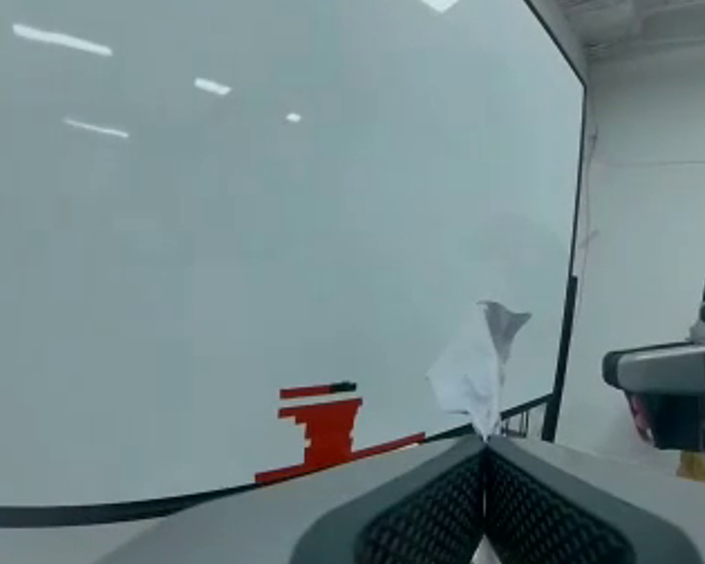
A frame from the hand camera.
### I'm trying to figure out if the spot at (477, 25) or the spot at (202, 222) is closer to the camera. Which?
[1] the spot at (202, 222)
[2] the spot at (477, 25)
[1]

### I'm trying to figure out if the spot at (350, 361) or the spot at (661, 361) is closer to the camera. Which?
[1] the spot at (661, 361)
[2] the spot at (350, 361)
[1]

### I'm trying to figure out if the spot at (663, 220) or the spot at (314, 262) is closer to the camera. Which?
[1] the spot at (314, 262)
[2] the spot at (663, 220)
[1]

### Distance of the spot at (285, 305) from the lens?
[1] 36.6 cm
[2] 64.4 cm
[1]

